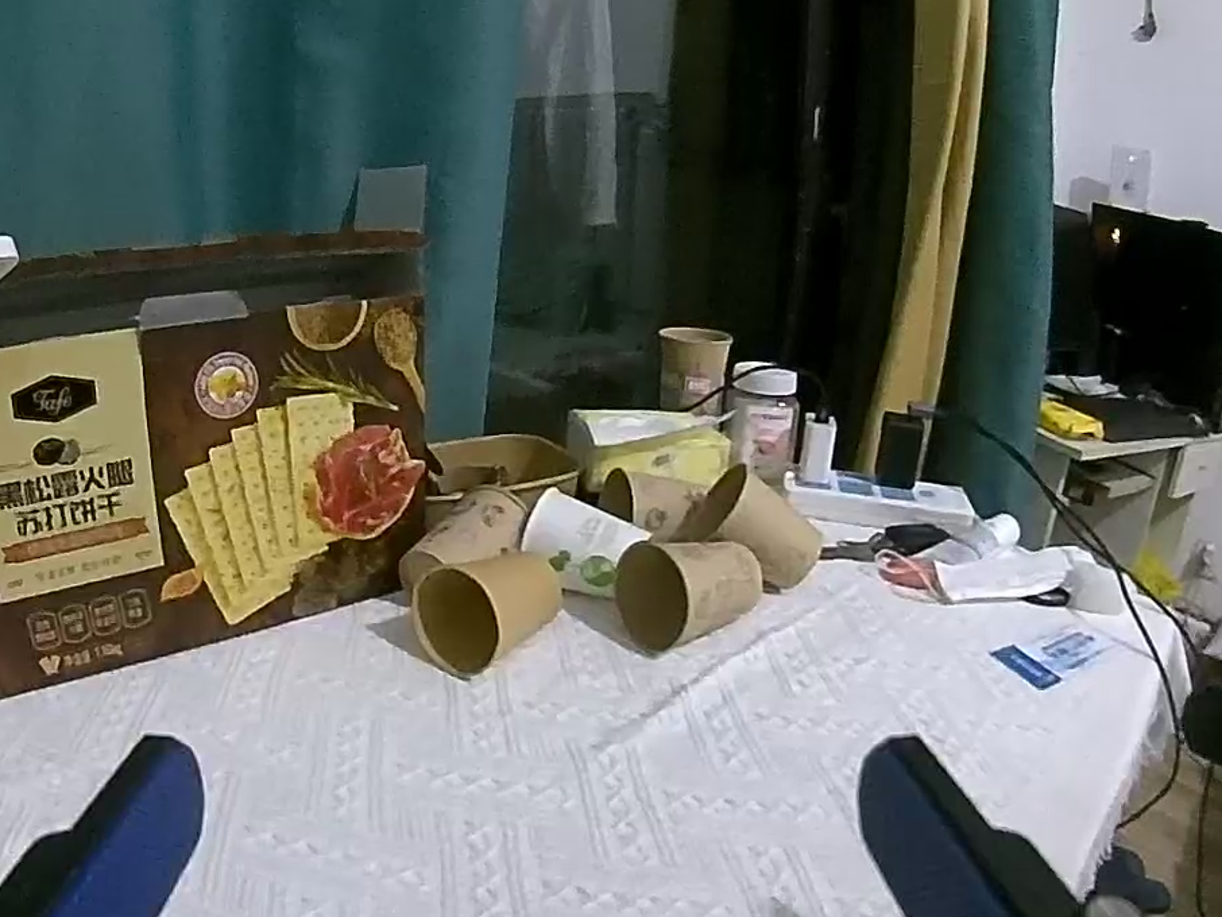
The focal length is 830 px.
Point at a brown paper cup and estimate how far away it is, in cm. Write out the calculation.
Location: (675, 589)
Opposite edges: (617, 596), (760, 596)
Size in pixels = 760 - 617 = 143 px
True size ≈ 9.9 cm
Depth = focal length * true size / size in pixels = 830 * 9.9 / 143 = 57.5 cm
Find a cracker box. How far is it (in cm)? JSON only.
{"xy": [181, 444], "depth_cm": 46.7}
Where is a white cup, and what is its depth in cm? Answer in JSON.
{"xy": [586, 541], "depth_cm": 58.1}
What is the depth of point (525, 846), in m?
0.373
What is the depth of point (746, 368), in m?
0.812
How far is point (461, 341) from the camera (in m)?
0.687
